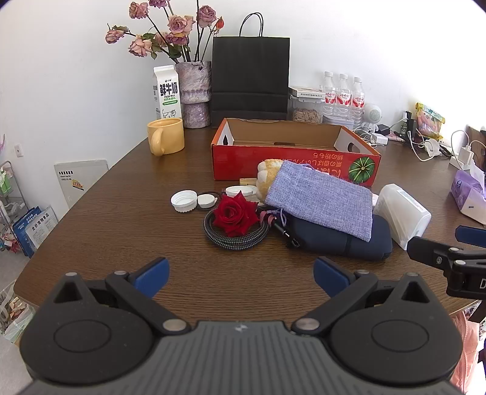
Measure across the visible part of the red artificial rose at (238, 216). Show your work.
Real size ≈ 4.9 cm
Edges: (219, 203), (251, 225)
Size in the image = √((251 − 219)² + (225 − 203)²) = 39 px
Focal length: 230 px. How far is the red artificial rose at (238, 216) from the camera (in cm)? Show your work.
Distance = focal length × real size / size in the image = 230 × 4.9 / 39 = 28.9 cm
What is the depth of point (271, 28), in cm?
63.5
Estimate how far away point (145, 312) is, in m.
0.06
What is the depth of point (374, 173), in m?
0.40
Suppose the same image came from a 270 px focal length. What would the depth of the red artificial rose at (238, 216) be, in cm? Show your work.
Distance = focal length × real size / size in the image = 270 × 4.9 / 39 = 33.9 cm
